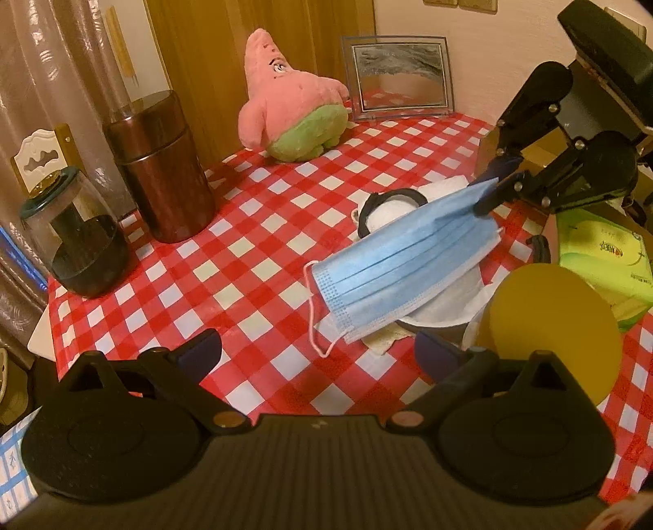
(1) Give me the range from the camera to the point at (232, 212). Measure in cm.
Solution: approx. 41.8cm
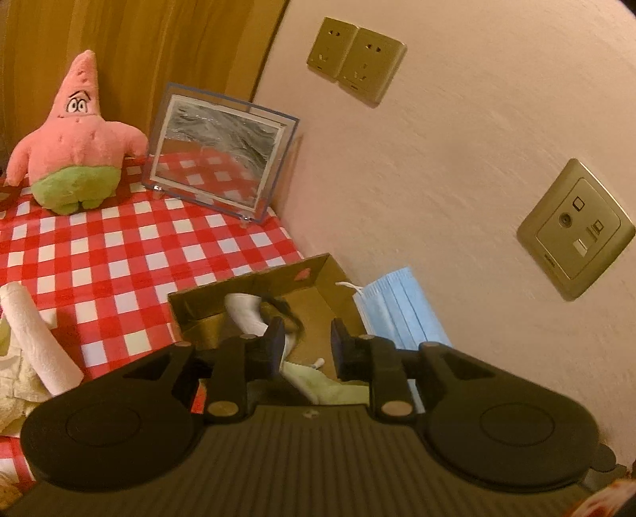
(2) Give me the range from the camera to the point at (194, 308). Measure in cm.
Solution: approx. 29.4cm
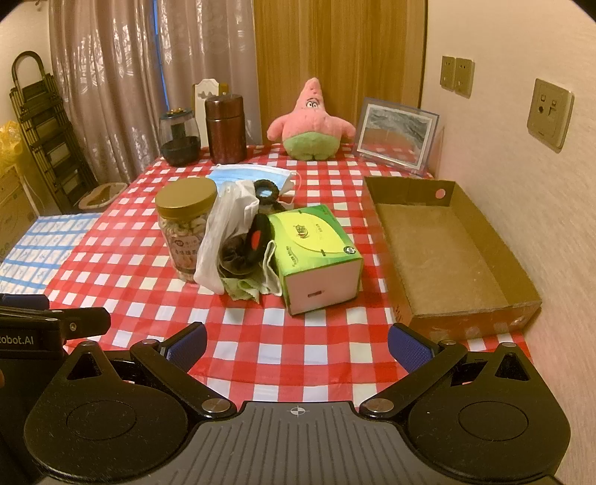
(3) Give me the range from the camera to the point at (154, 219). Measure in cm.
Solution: approx. 54.3cm
